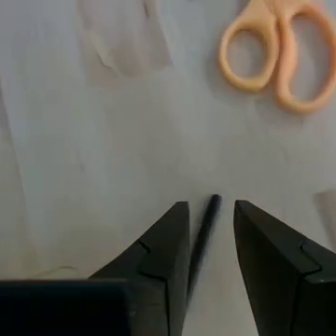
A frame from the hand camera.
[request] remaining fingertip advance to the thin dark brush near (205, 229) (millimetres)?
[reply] 24 mm
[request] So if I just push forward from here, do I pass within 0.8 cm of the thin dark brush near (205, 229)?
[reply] No
